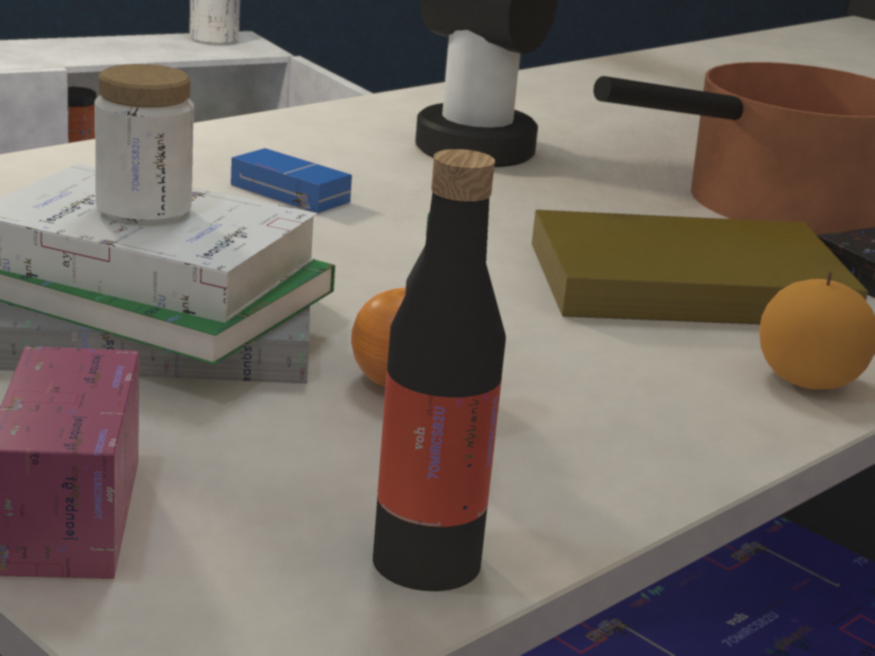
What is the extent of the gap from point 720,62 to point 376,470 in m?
1.274

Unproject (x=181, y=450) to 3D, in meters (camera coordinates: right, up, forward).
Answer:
(-0.156, -0.075, 0.932)

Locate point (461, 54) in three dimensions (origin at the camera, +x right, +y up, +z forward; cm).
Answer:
(2.3, 27.1, 150.7)

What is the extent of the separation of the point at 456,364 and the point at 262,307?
0.936 ft

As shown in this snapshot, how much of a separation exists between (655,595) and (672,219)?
4.253 feet

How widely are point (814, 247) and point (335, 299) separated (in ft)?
1.347

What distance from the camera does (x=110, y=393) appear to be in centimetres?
83.0

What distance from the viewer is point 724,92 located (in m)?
1.411

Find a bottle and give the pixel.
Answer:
[442,392]

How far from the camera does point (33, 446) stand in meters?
0.768

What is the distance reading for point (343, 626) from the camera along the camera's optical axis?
0.776 metres

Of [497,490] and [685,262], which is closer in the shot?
[497,490]

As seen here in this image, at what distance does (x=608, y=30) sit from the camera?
4656 millimetres

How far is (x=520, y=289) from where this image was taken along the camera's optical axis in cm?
122.6

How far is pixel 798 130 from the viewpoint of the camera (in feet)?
4.502

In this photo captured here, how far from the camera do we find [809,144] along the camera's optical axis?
1375 mm

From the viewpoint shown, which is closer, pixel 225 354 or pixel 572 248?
pixel 225 354

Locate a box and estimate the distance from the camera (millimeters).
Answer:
[68,461], 767 millimeters

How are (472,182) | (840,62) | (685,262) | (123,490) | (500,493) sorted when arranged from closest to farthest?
(472,182), (123,490), (500,493), (685,262), (840,62)
